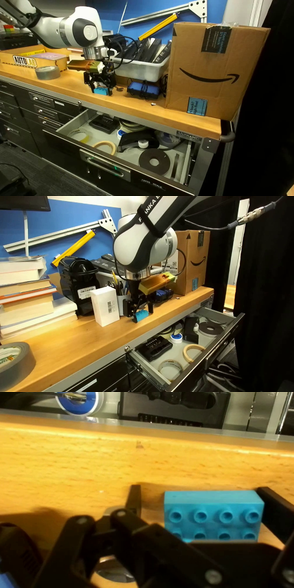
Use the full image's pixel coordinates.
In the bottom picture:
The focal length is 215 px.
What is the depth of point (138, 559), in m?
0.097
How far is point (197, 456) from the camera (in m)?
0.151
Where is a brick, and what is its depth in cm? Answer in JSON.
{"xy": [214, 512], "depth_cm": 14.1}
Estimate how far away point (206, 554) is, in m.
0.087
